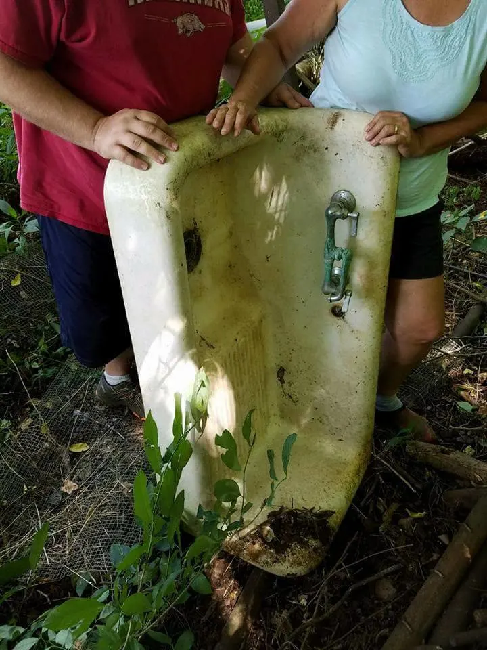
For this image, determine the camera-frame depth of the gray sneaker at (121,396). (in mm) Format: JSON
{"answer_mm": 2860}
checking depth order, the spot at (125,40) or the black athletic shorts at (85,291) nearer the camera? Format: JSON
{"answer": "spot at (125,40)"}
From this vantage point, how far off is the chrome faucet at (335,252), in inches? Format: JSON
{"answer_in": 85.4}
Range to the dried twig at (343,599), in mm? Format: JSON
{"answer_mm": 2258}
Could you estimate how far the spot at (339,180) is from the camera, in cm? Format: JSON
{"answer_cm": 214.6}
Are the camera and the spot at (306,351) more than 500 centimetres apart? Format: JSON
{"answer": false}
